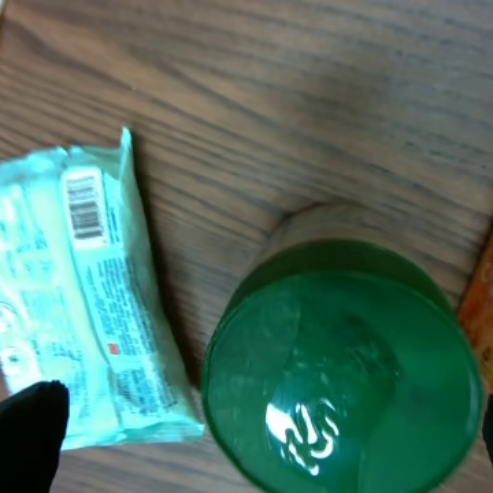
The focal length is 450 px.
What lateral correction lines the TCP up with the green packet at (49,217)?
3.5 inches left.
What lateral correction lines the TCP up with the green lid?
0.6 inches right.
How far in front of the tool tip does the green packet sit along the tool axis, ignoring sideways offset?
3.5 inches.
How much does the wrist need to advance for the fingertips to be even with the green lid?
0.2 inches.
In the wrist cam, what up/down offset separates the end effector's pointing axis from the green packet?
0.4 inches up.
